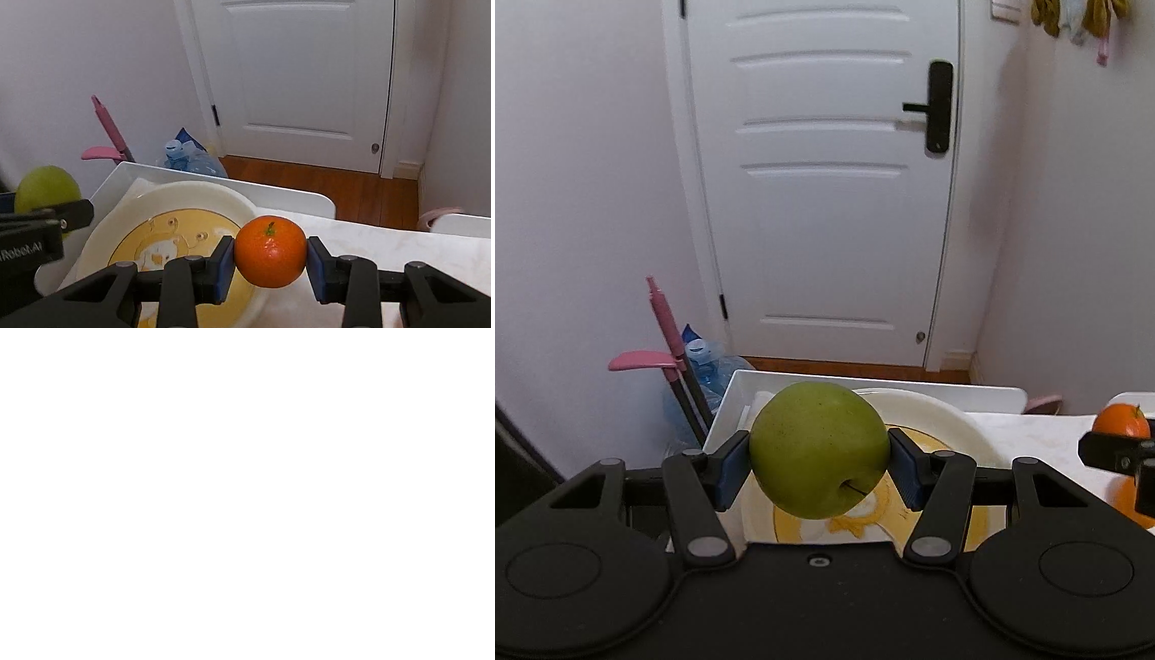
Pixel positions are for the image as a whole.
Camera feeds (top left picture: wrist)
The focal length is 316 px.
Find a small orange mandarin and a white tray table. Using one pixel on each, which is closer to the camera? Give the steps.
Small orange mandarin: pixel (270, 251), depth ≈ 12.4 cm
White tray table: pixel (222, 184), depth ≈ 33.4 cm
Depths: 12.4 < 33.4
Answer: small orange mandarin
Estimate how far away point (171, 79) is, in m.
1.173
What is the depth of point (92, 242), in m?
0.290
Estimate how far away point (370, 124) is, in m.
1.219
